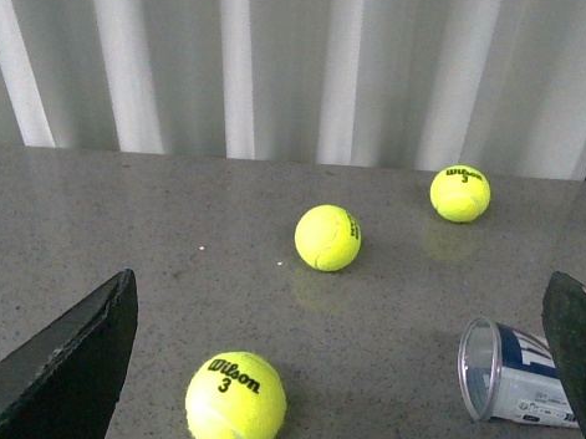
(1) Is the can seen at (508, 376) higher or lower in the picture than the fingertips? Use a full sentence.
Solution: In the picture, the can seen at (508, 376) appears lower than the fingertips.
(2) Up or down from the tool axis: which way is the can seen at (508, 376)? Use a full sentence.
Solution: For pointing at the can seen at (508, 376), the required vertical shift in the tool frame is down.
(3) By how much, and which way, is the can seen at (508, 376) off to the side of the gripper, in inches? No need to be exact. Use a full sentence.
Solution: The lateral shift required before the jaws line up with the can seen at (508, 376) is 5 inches to the right.
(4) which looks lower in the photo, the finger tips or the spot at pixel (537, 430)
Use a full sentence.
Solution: In the photo, the spot at pixel (537, 430) appears lower than the finger tips.
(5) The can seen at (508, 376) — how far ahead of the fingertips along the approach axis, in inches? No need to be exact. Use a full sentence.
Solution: The forward offset of the can seen at (508, 376) from the gripper's fingertips along the approach axis is 6 inches.
